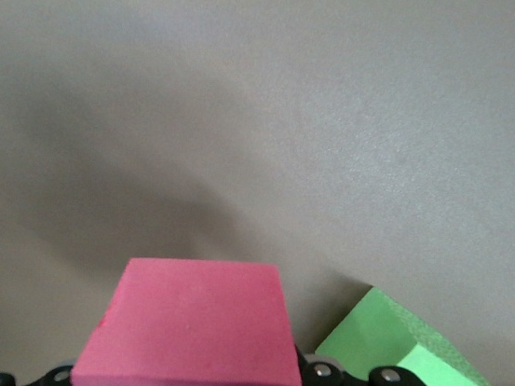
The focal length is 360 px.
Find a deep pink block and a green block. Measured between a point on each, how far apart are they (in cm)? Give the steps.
Deep pink block: at (190, 342), depth ≈ 10.1 cm
Green block: at (381, 333), depth ≈ 19.3 cm
Difference in the image plane ≈ 10.0 cm
Depth difference = 19.3 − 10.1 = 9.2 cm
Straight-line distance = √(difference in the image plane² + depth difference²) = √(10.0² + 9.2²) = 13.6 cm
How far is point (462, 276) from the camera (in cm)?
22.1
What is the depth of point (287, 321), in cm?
11.3
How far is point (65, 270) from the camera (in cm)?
23.3
